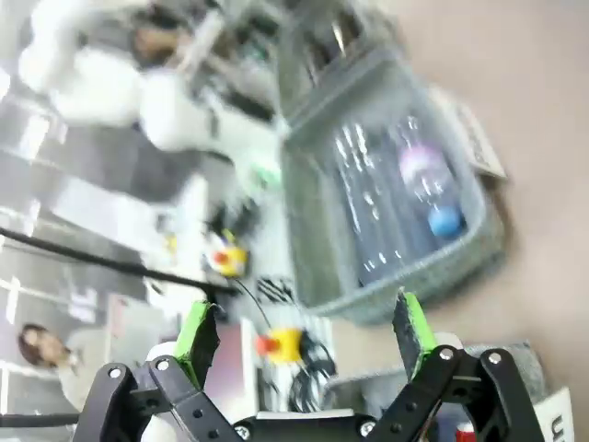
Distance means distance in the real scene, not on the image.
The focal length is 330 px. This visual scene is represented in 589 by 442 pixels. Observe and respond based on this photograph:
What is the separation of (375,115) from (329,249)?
20.5cm

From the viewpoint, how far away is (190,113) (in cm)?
76.5

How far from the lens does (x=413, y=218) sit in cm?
39.7

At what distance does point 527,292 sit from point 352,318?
0.186 meters

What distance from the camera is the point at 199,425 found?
75mm

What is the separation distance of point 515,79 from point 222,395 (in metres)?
0.886

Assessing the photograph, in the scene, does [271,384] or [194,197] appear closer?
[271,384]

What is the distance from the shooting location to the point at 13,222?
2163mm

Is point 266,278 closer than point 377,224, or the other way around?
point 377,224

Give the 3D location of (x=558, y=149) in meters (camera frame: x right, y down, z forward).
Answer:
(0.272, -0.081, 0.265)

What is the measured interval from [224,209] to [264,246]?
0.319 m

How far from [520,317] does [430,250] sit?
0.133m

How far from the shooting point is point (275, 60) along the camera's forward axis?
67.0 centimetres

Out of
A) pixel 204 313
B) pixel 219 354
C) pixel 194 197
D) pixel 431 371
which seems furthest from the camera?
pixel 194 197

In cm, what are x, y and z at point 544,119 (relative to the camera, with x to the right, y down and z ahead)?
(27.1, -11.9, 28.1)

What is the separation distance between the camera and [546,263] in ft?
0.847

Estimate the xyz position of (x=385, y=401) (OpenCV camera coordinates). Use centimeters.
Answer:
(10.6, 20.4, 35.0)

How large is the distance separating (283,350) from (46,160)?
9.987 feet

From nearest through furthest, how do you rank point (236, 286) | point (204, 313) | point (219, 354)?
point (204, 313) → point (219, 354) → point (236, 286)

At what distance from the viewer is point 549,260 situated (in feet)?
0.841

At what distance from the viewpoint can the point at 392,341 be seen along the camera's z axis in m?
0.382

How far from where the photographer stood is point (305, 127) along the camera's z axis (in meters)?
0.493

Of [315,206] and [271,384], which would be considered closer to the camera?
[315,206]
